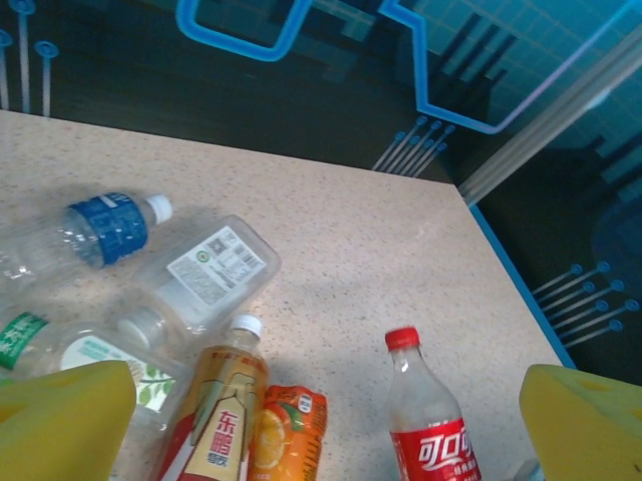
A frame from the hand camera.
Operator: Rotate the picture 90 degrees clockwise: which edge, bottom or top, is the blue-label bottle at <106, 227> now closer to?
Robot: Top
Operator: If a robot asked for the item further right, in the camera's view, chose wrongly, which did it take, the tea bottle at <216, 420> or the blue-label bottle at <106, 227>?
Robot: The blue-label bottle
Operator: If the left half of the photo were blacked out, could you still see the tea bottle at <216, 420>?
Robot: No
